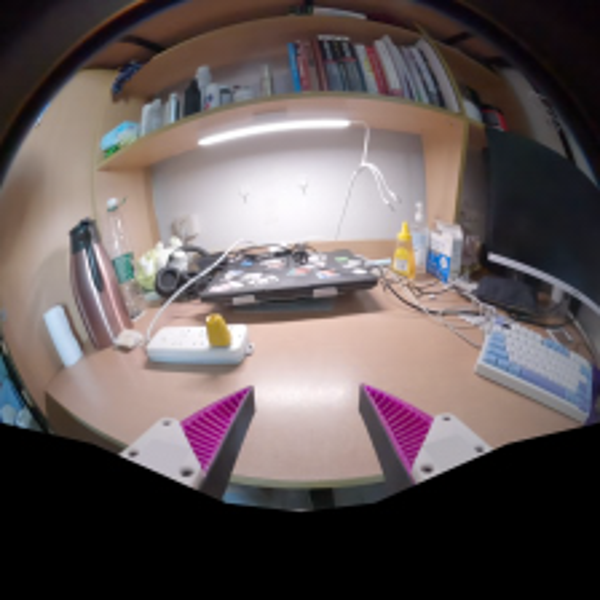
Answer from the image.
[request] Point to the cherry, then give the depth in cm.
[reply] no cherry in this image
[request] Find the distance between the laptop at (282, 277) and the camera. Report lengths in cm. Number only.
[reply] 48.9
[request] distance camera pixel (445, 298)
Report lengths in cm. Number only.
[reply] 46.7
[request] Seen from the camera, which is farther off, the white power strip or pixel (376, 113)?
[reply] pixel (376, 113)
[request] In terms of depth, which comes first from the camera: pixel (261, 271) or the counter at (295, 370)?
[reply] counter at (295, 370)
